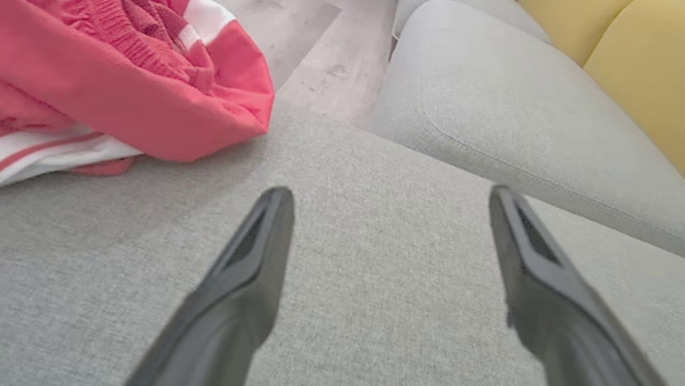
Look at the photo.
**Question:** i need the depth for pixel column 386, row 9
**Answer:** 2.668 metres.

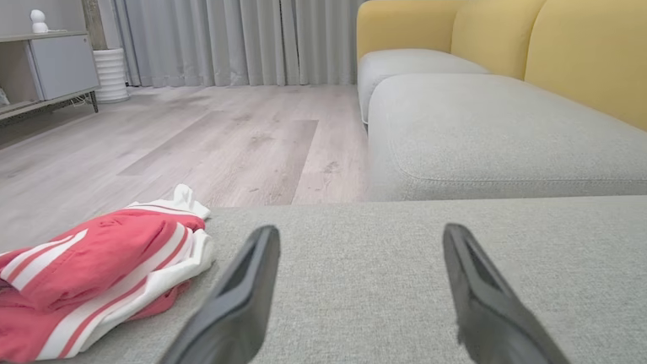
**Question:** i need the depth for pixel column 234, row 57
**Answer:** 3.740 metres.

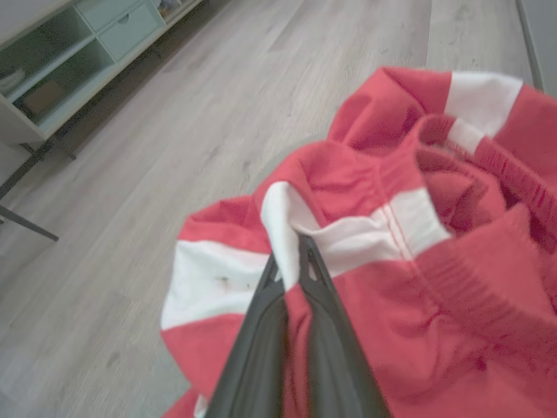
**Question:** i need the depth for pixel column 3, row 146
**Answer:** 1.459 metres.

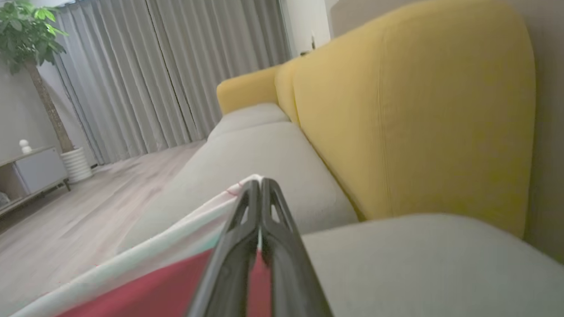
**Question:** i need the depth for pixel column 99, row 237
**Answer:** 1.468 metres.

